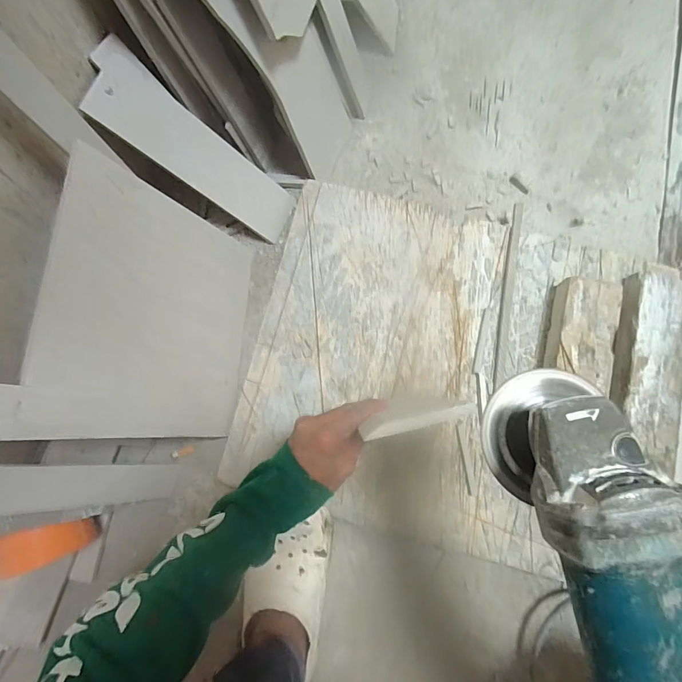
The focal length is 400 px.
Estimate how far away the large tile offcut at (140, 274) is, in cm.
50.7
